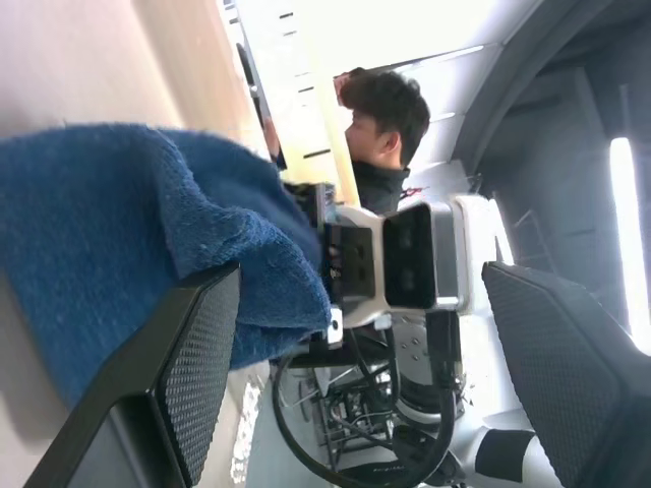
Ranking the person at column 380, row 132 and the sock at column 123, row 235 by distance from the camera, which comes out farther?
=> It's the person.
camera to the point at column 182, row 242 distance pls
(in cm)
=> The camera is 9.8 centimetres from the point at column 182, row 242.
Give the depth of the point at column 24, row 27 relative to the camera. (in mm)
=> About 127 millimetres.
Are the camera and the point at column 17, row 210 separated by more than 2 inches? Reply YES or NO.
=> YES
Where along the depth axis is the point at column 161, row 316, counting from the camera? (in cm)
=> Maybe 7.0 centimetres.
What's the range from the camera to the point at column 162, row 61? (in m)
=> The depth is 0.245 metres.
